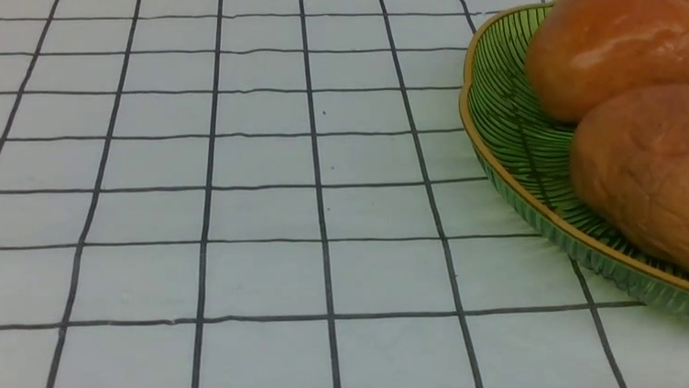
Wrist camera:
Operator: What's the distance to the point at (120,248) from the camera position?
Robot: ~32.2 cm.
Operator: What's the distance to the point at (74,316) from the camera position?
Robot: ~29.1 cm.
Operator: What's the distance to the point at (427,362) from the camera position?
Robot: ~28.3 cm.
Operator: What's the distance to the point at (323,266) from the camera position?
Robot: ~31.8 cm.
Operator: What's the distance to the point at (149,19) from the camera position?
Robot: ~47.1 cm.
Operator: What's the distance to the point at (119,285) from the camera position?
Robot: ~30.5 cm.
